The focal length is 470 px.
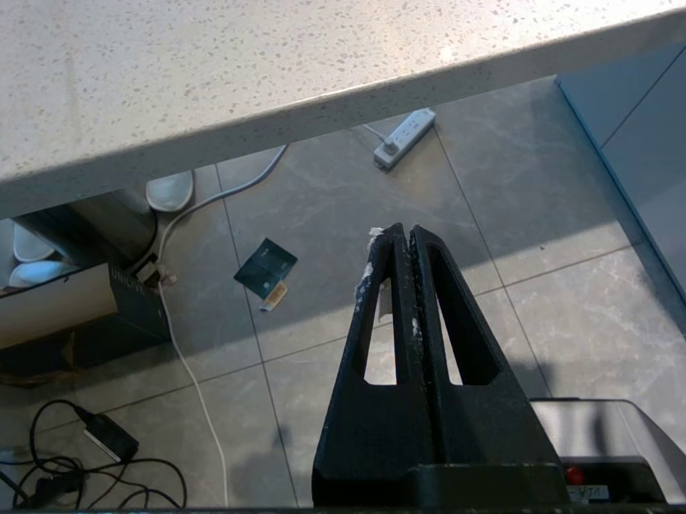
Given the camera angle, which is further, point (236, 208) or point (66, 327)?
point (236, 208)

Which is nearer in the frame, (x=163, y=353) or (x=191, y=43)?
(x=191, y=43)

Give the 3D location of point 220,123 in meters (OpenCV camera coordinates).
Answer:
(-0.074, -0.081, 0.287)

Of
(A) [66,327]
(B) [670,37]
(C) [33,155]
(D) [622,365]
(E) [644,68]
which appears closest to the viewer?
(C) [33,155]

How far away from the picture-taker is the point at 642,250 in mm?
1137

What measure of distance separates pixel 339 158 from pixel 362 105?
948mm

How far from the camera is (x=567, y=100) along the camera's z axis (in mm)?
1252

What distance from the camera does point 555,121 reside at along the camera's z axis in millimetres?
1277

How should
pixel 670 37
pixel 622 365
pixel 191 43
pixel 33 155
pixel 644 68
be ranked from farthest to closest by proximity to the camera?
pixel 622 365 → pixel 644 68 → pixel 670 37 → pixel 191 43 → pixel 33 155

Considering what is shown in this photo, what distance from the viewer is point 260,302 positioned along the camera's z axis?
110.9 cm

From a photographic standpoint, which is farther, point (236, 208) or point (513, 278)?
point (236, 208)

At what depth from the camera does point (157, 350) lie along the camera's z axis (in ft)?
3.523

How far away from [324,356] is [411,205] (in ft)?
1.442

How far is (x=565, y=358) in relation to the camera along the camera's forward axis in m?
1.044

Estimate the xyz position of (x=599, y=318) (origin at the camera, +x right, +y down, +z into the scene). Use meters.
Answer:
(0.610, 0.144, 1.076)

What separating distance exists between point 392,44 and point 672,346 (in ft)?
3.617

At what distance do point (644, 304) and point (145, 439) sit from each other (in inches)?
46.44

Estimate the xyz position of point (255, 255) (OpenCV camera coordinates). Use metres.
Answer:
(-0.212, -0.005, 1.153)

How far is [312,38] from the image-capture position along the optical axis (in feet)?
1.016

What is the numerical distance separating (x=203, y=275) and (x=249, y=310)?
145 mm

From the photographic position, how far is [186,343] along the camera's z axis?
3.537 feet

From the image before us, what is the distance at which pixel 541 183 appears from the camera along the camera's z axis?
1.207 meters

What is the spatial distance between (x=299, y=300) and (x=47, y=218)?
20.96 inches
